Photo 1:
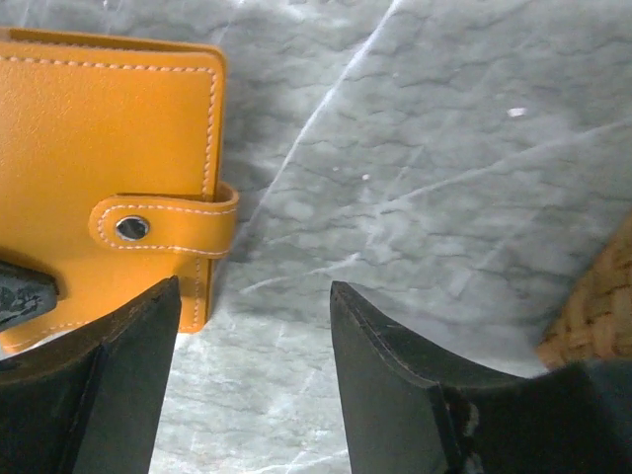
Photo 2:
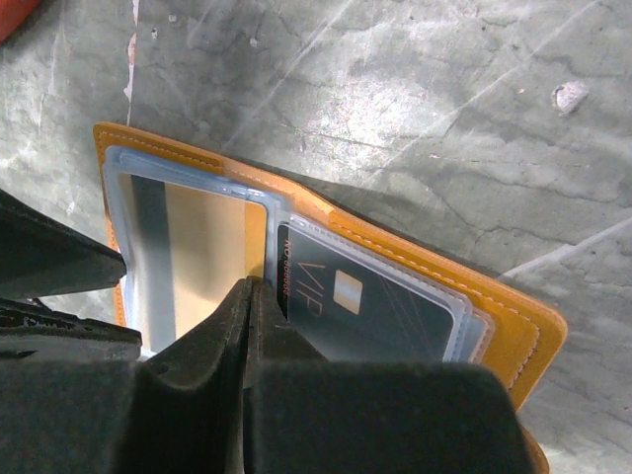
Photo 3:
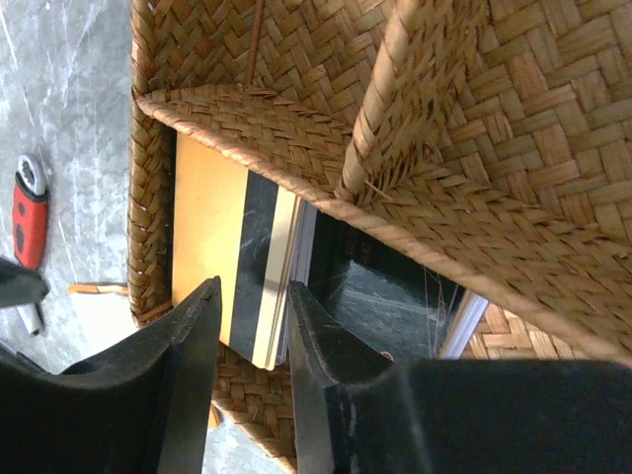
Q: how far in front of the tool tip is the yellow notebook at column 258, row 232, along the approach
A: 12 millimetres
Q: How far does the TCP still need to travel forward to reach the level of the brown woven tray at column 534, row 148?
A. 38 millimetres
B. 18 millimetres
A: B
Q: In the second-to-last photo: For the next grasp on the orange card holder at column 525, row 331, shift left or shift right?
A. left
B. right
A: B
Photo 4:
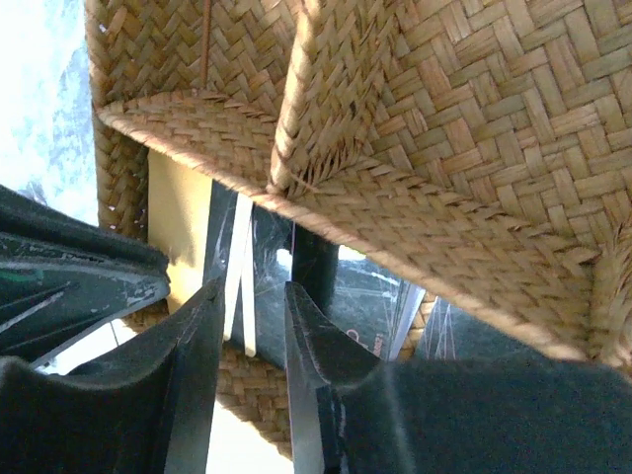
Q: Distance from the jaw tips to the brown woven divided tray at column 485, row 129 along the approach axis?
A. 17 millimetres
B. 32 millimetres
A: B
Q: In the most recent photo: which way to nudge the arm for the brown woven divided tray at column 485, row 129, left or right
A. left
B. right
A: B
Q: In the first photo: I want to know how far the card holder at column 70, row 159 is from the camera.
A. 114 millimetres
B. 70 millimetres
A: A
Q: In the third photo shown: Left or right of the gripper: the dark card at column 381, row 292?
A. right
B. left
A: A
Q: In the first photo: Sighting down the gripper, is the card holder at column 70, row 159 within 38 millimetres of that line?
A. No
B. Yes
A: A
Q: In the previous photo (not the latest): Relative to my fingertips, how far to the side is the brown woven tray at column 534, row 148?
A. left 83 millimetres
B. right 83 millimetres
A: B
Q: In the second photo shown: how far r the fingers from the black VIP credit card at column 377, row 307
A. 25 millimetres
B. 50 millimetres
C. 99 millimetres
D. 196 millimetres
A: B
